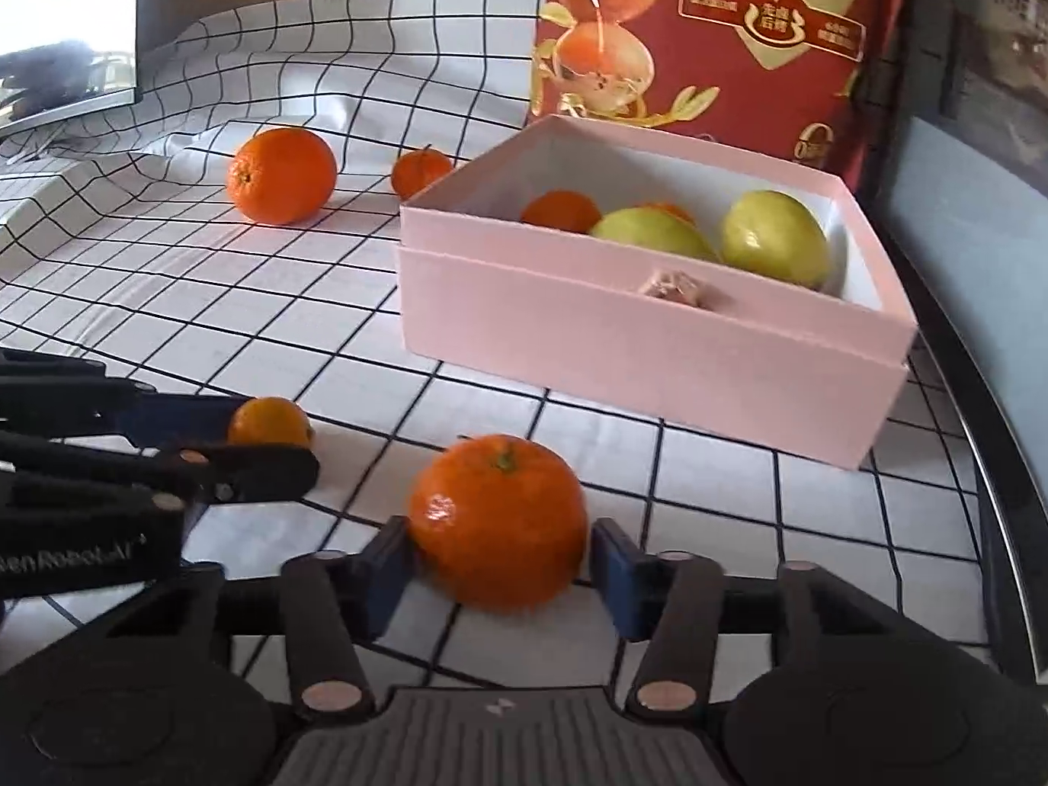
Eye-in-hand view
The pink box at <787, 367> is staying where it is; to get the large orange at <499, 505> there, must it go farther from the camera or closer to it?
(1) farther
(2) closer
(1)
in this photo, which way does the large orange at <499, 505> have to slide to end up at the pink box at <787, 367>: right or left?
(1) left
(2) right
(2)
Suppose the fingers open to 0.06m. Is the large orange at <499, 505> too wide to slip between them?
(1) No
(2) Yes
(1)
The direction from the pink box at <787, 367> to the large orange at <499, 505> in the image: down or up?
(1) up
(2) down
(2)
